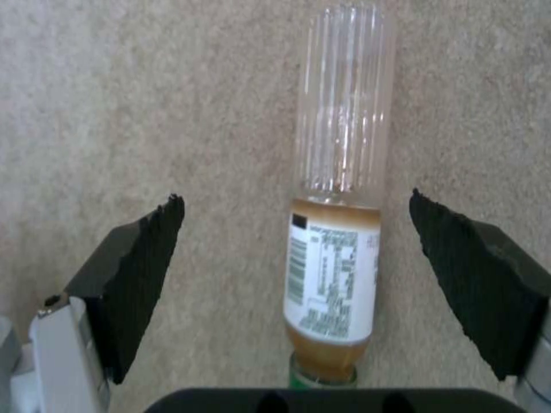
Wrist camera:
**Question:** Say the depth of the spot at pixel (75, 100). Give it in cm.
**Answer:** 28.2 cm.

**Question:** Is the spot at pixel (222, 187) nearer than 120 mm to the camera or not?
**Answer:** No.

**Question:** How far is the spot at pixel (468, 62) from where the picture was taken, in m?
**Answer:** 0.161 m.

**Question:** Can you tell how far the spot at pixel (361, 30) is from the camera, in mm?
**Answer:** 150 mm.

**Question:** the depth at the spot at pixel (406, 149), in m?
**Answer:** 0.172 m.

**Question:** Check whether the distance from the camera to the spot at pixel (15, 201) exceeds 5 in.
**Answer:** Yes.

